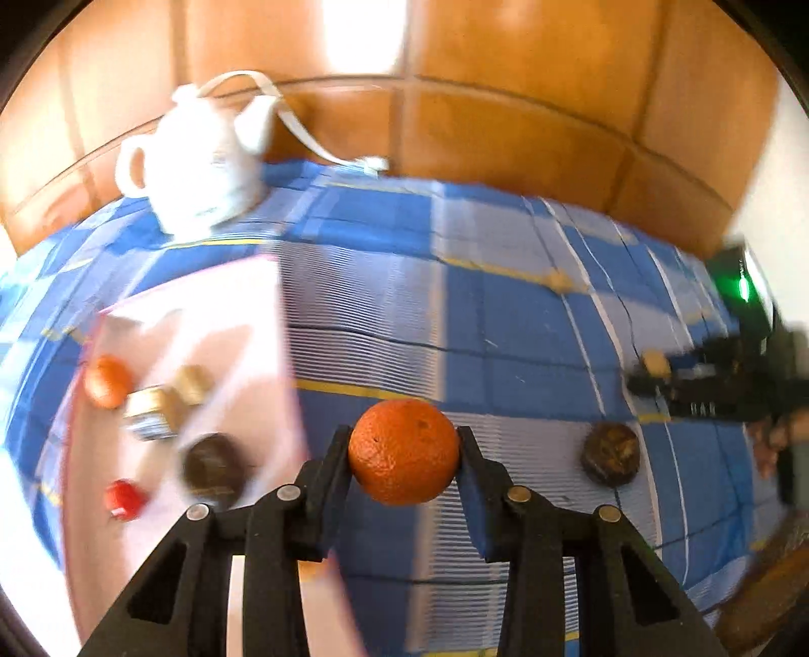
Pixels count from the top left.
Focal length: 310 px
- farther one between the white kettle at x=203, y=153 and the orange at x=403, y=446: the white kettle
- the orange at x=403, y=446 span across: 4 centimeters
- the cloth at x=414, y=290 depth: 26 centimeters
